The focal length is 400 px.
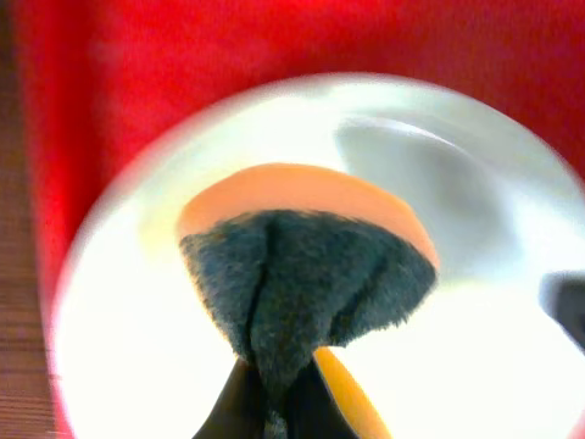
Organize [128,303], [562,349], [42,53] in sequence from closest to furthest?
[42,53] → [128,303] → [562,349]

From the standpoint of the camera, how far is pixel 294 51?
0.13 m

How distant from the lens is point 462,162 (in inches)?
5.62

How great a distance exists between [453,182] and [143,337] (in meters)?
0.13

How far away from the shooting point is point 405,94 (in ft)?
0.44

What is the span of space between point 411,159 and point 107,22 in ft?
0.36

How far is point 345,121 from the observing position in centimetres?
13.5

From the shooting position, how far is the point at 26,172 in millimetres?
131

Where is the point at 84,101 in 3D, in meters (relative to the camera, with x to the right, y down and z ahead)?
(-0.067, -0.038, 0.125)

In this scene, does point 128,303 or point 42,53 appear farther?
point 128,303

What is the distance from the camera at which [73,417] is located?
0.15 meters

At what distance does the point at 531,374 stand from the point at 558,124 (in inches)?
3.99

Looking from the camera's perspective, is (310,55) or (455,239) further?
(455,239)

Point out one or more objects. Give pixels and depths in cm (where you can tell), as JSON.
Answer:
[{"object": "sponge", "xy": [304, 264]}, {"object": "mint plate", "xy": [474, 365], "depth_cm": 16.4}]

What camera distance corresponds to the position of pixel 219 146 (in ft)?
0.44

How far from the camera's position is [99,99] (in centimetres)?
12.5

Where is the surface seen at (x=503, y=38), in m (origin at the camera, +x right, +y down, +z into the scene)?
(0.070, -0.060, 0.133)

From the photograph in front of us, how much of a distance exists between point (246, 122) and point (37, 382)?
5.14 inches
